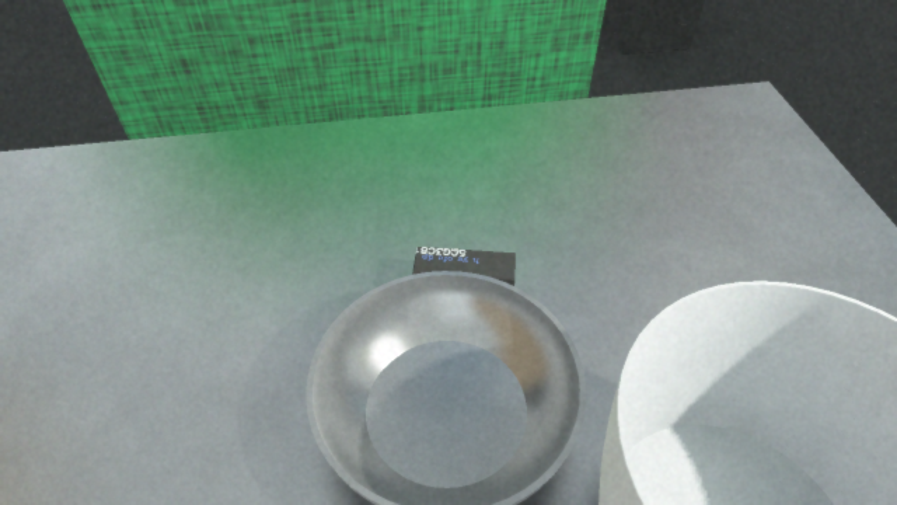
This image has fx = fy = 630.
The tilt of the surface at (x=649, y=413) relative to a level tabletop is 81°.
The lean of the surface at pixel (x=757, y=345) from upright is 5°.
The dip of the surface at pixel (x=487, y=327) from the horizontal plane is 43°.
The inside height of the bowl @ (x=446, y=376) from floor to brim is 2.7 centimetres.
